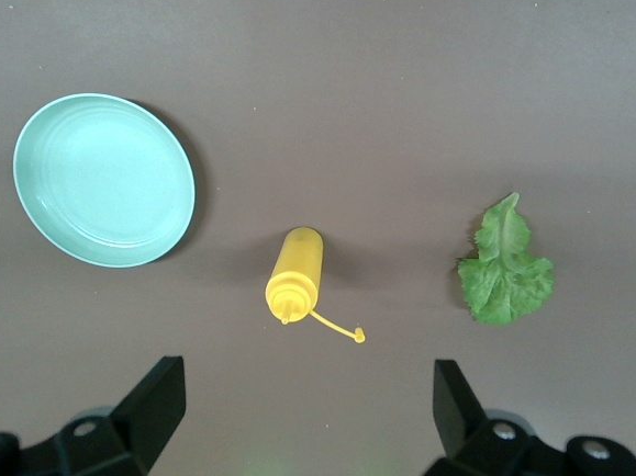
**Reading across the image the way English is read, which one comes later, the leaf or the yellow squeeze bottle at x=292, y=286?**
the leaf

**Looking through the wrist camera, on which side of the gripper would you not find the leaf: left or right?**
left

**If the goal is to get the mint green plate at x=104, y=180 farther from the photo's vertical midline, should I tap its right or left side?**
right

